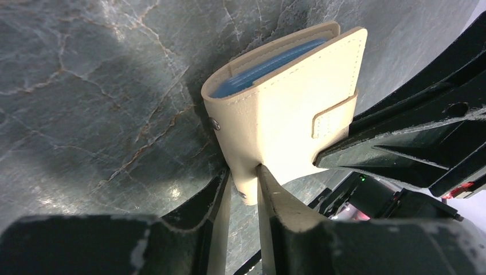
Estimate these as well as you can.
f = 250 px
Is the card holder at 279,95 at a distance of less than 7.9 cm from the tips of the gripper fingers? yes
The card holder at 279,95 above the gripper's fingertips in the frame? yes
